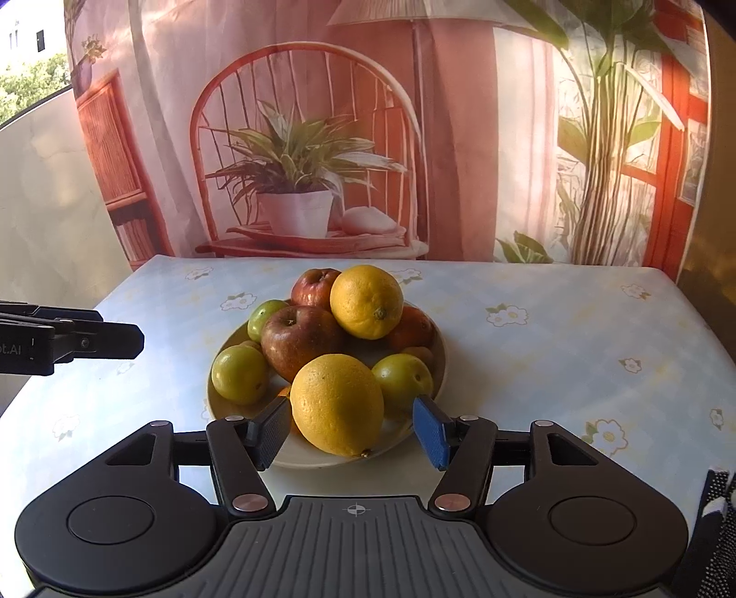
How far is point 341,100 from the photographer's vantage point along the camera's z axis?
423mm

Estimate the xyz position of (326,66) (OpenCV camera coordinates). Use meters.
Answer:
(-0.038, -0.362, 0.389)

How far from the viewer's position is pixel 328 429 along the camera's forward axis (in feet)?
0.59

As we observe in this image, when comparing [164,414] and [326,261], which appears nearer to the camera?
[164,414]

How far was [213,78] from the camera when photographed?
0.42m

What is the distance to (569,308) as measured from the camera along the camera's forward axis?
0.32 meters

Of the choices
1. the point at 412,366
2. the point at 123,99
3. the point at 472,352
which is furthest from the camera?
the point at 123,99

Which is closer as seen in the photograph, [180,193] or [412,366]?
[412,366]

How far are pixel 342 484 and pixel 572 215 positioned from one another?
19.91 inches

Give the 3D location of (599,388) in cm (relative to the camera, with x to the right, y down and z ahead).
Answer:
(20.7, 5.7, 23.2)

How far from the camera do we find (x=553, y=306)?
0.33m

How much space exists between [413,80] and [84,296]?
42.61 inches

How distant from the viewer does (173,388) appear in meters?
0.30

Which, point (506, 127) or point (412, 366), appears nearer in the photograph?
point (412, 366)

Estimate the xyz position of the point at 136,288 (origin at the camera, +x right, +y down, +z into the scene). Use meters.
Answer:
(-0.362, -0.056, 0.492)

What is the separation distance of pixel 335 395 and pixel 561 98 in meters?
0.49

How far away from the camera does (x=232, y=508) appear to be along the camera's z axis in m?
0.06

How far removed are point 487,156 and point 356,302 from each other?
357 mm

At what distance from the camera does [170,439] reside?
0.08 metres

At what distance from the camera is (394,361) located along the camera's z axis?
228mm

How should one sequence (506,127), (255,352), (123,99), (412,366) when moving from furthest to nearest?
(123,99) → (506,127) → (255,352) → (412,366)

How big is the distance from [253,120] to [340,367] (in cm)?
47.0

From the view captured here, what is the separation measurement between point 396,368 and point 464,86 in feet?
1.32
